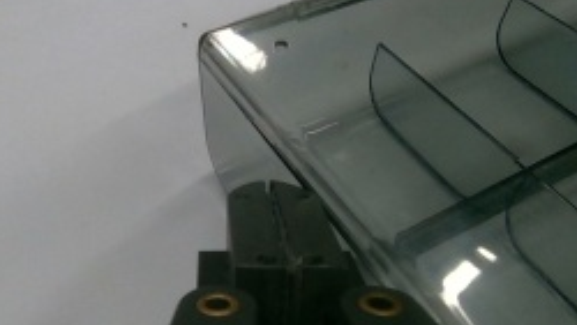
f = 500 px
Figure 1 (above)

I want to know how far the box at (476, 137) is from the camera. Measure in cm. Approximately 17.2 centimetres
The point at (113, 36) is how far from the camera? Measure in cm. Approximately 20.2 centimetres
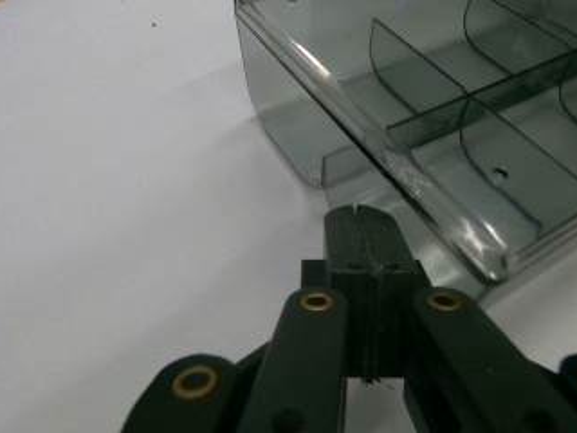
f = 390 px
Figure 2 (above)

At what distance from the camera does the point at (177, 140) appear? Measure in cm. Approximately 16.3 centimetres
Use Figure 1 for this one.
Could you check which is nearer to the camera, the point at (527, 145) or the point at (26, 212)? The point at (26, 212)
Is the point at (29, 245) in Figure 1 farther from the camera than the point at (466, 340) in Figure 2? Yes
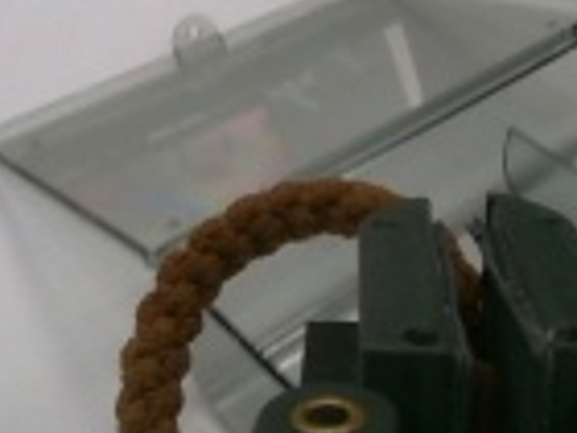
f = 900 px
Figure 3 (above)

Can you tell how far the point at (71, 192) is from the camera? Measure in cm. Approximately 28.8 centimetres
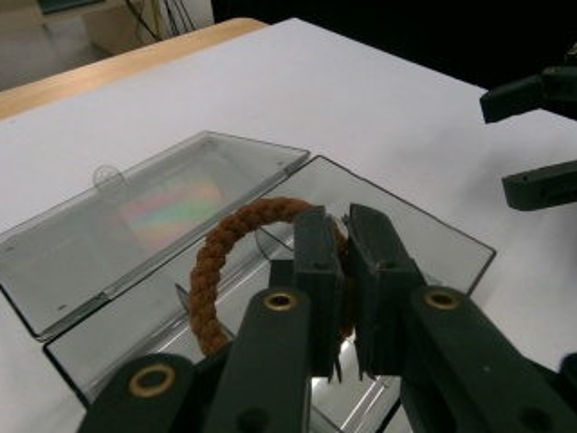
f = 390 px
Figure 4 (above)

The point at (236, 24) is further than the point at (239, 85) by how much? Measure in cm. Approximately 17.0 centimetres
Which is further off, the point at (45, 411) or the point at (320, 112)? The point at (320, 112)
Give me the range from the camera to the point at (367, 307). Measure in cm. Approximately 7.8 centimetres
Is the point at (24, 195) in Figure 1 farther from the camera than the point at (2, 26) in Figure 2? No
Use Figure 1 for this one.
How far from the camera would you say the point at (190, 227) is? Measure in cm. Approximately 14.4 centimetres
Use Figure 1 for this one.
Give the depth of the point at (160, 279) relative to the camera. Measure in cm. Approximately 13.2 centimetres
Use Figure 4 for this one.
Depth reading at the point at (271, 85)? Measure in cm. Approximately 41.2 centimetres
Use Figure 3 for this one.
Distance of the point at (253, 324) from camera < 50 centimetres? Yes
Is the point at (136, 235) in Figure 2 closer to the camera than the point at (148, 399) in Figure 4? No
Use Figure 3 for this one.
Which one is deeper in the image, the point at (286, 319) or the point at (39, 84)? The point at (39, 84)
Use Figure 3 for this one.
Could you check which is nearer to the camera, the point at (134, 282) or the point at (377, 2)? The point at (134, 282)
